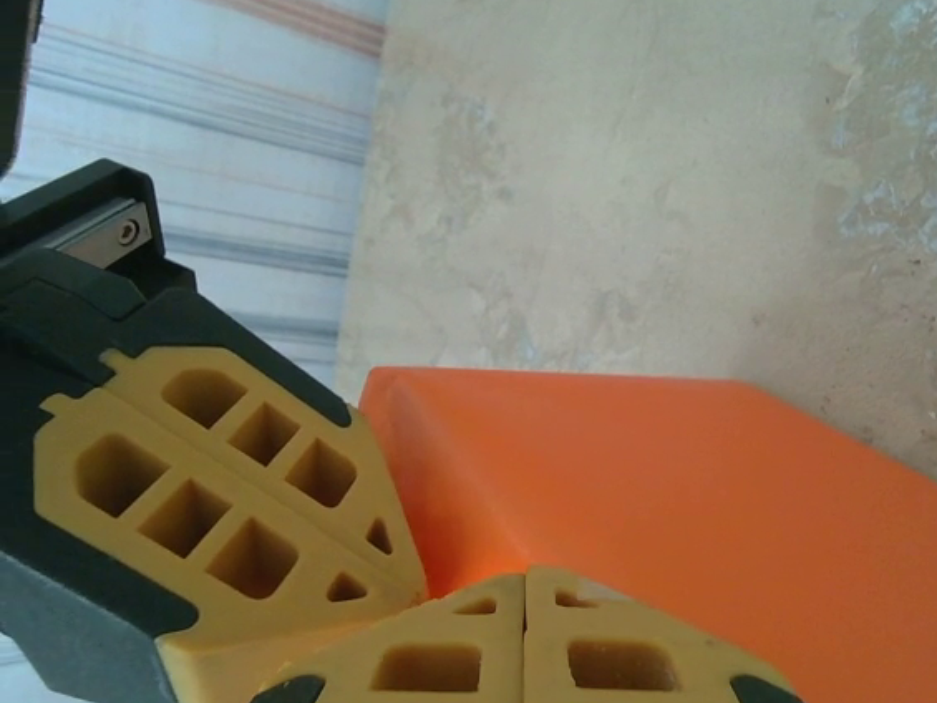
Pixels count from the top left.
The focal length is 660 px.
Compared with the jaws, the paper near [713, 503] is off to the right.
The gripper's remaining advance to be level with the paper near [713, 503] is 4 centimetres.
